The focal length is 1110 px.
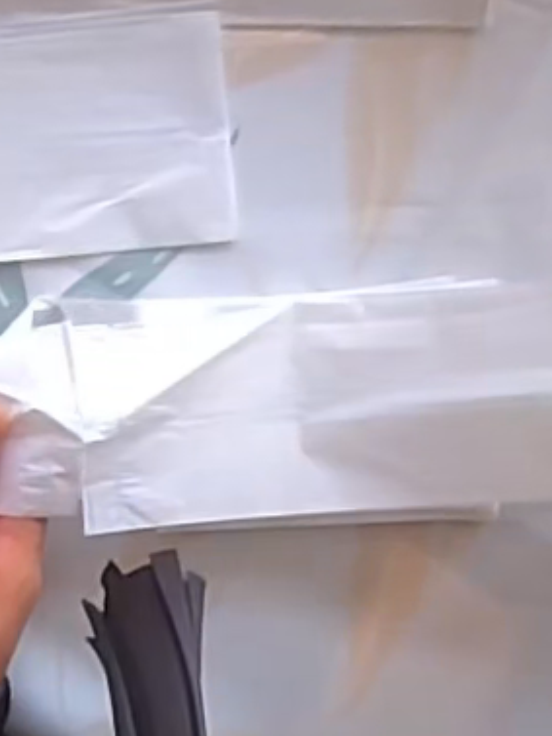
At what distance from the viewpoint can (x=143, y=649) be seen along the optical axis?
29.9cm

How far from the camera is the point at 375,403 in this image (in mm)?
393

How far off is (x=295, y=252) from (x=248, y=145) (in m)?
0.04

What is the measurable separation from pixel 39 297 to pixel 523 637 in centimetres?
21.7

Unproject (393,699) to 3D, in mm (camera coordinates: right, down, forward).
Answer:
(42, 123, 424)

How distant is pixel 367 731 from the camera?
1.389 ft

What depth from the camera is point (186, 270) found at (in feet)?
1.33

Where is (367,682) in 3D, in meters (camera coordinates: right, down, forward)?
(0.033, 0.117, 0.424)

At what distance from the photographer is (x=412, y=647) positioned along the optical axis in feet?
1.39

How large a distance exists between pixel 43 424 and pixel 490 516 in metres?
0.17

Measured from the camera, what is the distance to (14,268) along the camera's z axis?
399 mm

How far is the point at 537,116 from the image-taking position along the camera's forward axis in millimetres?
414

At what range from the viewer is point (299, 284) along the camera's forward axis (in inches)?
16.09

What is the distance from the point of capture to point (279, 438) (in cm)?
39.2

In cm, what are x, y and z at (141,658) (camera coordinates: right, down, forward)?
(-3.6, 7.7, 29.5)
